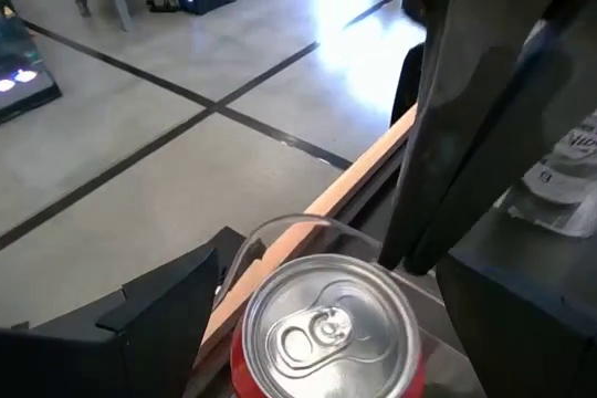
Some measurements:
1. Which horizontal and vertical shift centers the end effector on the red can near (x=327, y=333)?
left by 0.1cm, down by 1.9cm
